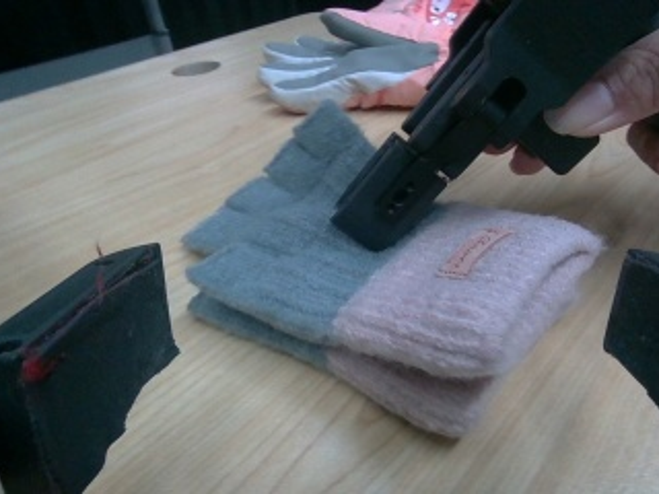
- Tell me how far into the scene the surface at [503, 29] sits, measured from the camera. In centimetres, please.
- 12.4 centimetres
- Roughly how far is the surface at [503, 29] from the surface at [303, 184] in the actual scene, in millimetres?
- 110 millimetres
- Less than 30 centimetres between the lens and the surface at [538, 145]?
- yes
